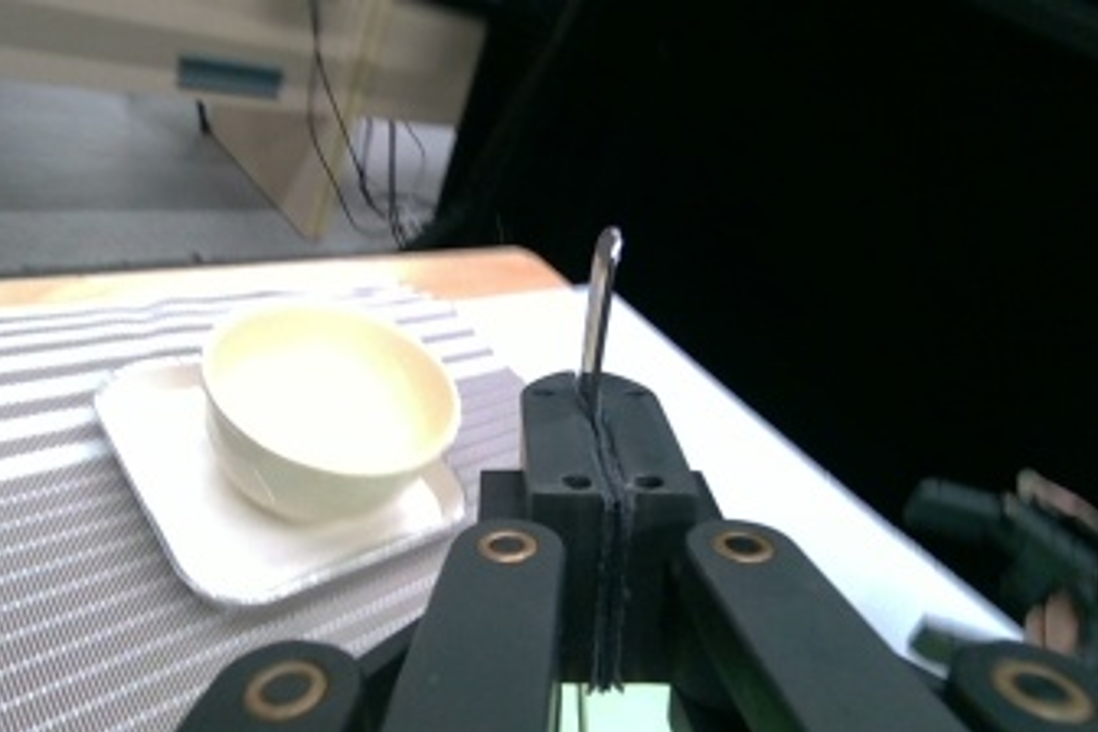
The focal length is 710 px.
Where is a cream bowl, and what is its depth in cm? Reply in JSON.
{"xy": [334, 400], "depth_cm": 39.8}
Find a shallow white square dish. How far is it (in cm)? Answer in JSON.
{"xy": [246, 557], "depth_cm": 31.8}
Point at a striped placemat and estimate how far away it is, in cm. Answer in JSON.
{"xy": [27, 648], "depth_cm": 25.7}
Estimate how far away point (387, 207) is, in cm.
188.6
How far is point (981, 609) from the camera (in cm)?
50.9
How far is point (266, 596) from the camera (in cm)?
29.9
